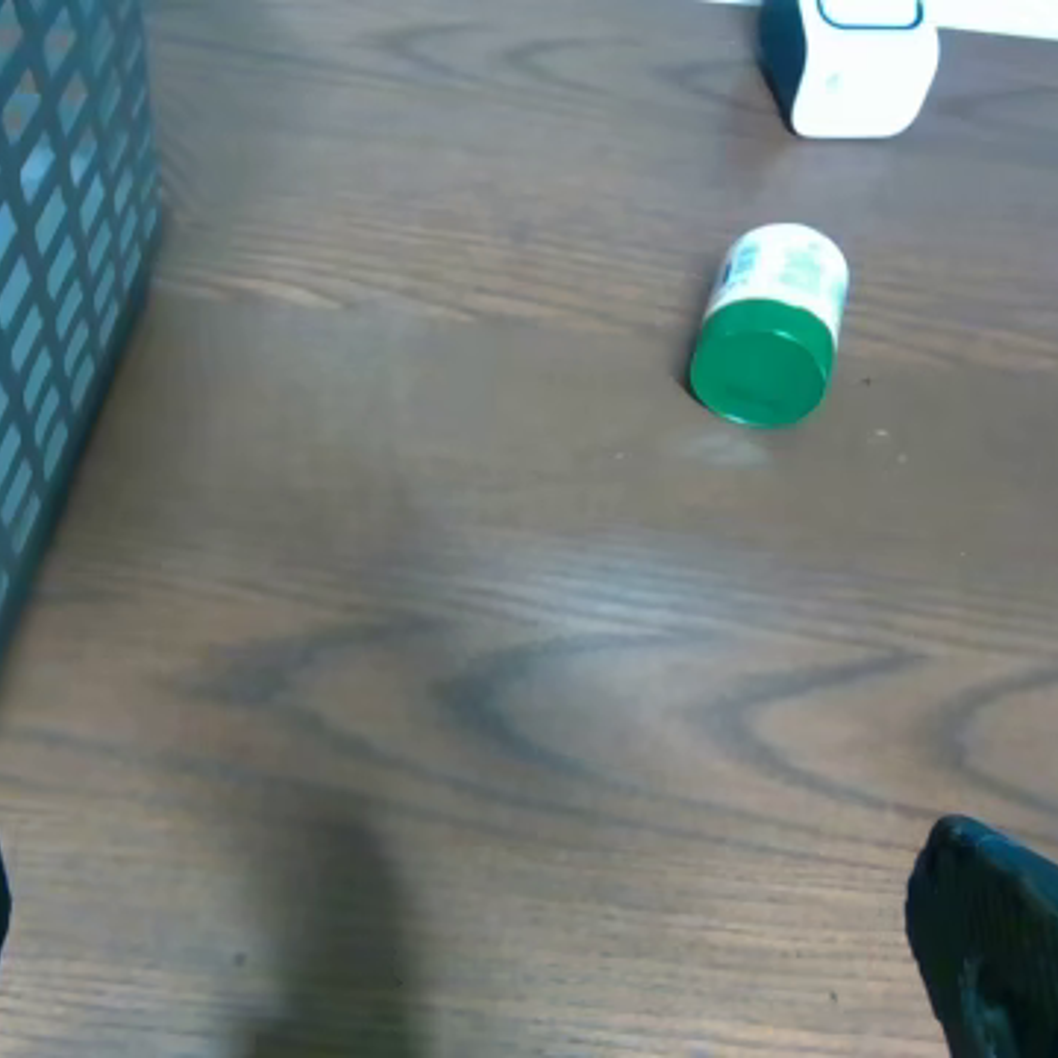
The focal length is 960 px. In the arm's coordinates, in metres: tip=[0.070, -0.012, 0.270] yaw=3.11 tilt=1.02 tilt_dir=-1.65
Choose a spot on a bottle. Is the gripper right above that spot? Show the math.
Bottle: pixel (774, 312)
Where the gripper would land: (377, 1054)
Offset right in the image ≈ 0.169 m
Offset up in the image ≈ 0.307 m
Image right, in the arm's axes = (cos(yaw), sin(yaw)) = (cos(3.11), sin(3.11)) = (-1.000, 0.032)
Image up, in the arm's axes = (-sin(yaw), cos(yaw)) = (-0.032, -1.000)
Move = offset right * image right + offset up * image up = 0.169 * (-1.000, 0.032) + 0.307 * (-0.032, -1.000) = (-0.179, -0.302) m
Target = tip + move = (0.070, -0.012) + (-0.179, -0.302) = (-0.109, -0.314) m
Length of the move = sqrt((-0.179)^2 + (-0.302)^2) = 0.351 m
Lined up (within 0.02 m)? 0.351 >= 0.02, so no
